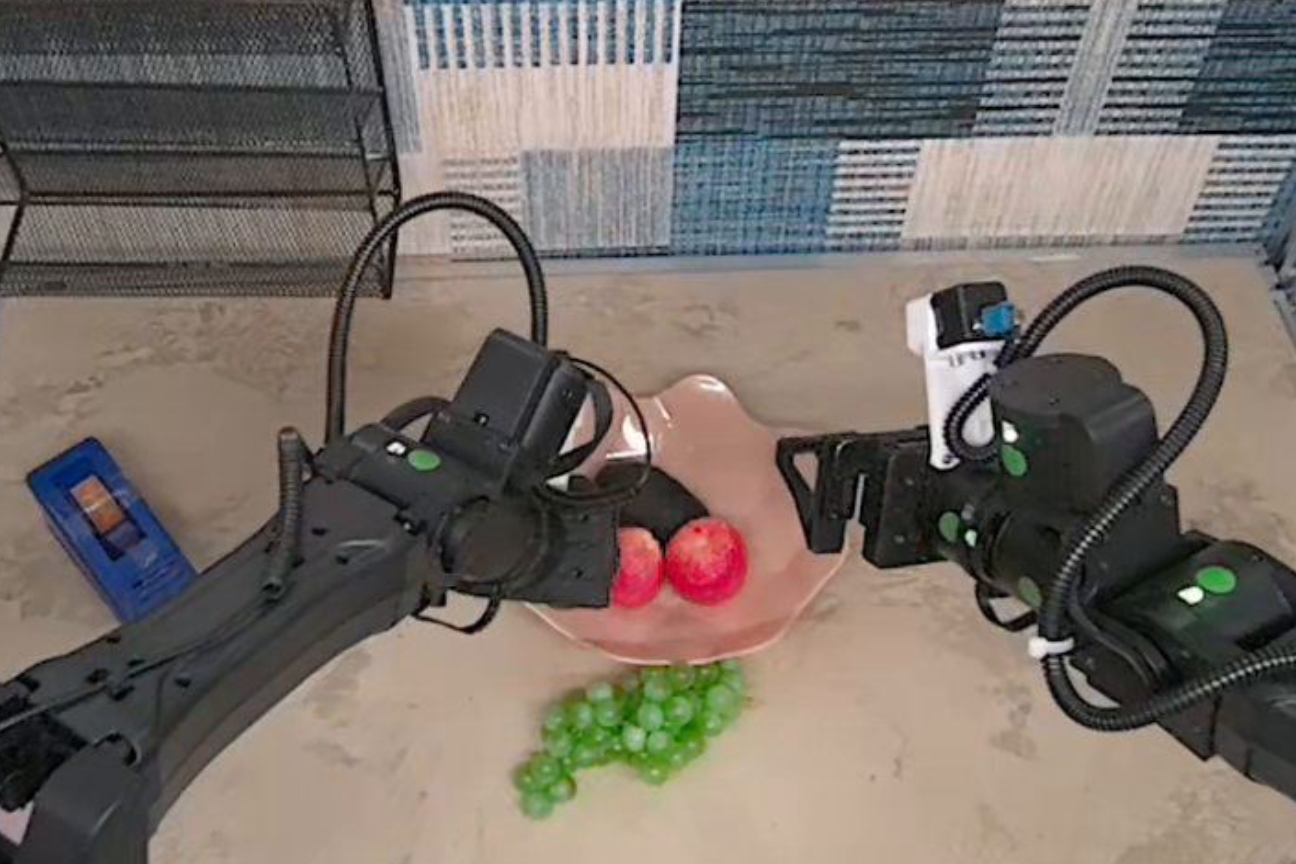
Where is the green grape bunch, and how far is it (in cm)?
(648, 721), 90.0 cm
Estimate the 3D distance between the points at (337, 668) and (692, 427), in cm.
31.6
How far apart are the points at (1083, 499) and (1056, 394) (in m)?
0.047
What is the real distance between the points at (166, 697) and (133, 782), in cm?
4.5
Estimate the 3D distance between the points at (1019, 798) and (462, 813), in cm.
37.0
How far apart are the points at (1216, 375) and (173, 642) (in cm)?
45.0
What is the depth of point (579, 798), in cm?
92.3
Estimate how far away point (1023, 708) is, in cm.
96.5
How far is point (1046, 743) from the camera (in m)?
0.951
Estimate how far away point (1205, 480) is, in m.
1.086
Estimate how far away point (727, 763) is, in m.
0.932
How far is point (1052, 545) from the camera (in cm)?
64.2
